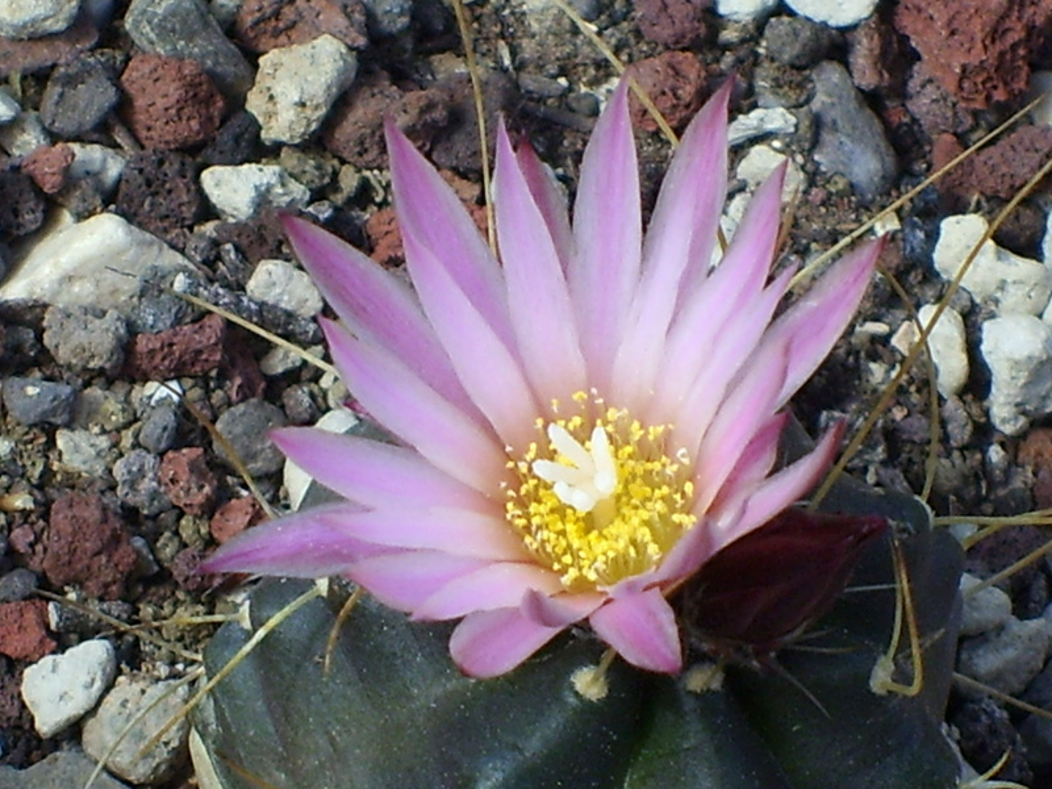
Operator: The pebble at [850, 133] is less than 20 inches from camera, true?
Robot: yep
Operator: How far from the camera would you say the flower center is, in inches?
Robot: 7.7 inches
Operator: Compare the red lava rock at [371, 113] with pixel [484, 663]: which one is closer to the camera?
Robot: pixel [484, 663]
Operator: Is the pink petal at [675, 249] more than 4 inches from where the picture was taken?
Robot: yep
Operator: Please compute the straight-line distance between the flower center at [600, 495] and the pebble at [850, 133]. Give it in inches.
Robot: 4.2 inches
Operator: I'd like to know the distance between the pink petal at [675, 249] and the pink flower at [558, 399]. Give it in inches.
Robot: 0.7 inches
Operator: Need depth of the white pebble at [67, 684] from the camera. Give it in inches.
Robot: 9.8 inches
